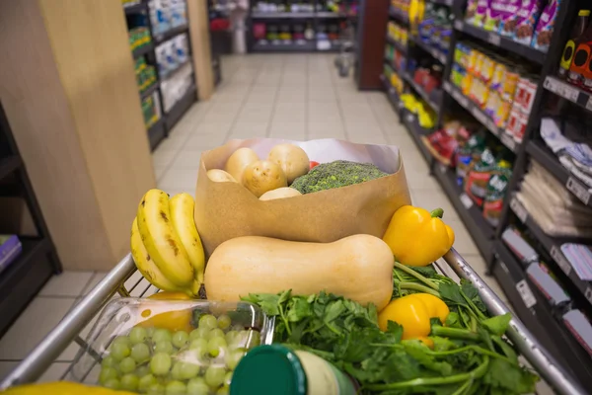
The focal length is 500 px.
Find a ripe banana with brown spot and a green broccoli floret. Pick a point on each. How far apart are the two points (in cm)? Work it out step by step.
Ripe banana with brown spot: at (164, 239), depth ≈ 69.1 cm
Green broccoli floret: at (336, 176), depth ≈ 74.7 cm
Offset in the image plane ≈ 25.8 cm
Depth offset = 74.7 − 69.1 = 5.6 cm
Distance = √(offset in the image plane² + depth offset²) = √(25.8² + 5.6²) = 26.4 cm
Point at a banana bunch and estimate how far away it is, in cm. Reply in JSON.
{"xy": [168, 243], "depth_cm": 69.0}
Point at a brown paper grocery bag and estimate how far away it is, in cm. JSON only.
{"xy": [302, 209], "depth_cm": 67.2}
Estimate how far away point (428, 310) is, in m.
0.639
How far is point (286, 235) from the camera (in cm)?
69.9
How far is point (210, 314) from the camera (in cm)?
63.6
